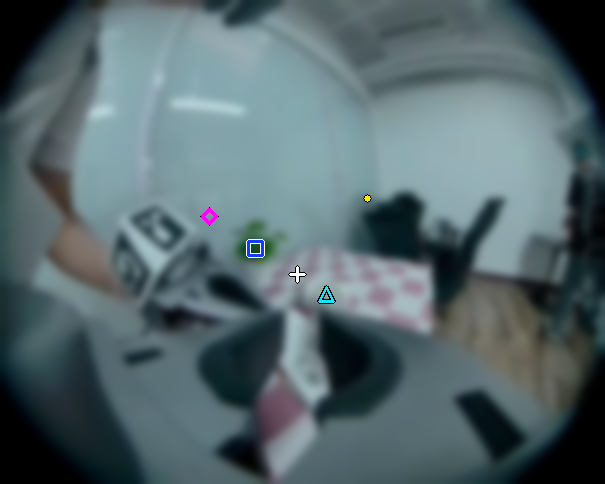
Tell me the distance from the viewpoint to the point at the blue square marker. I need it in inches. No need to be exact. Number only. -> 18
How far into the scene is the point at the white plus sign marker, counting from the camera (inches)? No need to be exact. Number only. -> 20
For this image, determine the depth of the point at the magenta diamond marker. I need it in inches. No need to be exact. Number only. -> 19
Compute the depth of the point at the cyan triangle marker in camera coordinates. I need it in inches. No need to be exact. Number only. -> 11
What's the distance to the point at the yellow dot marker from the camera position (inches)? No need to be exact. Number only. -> 61
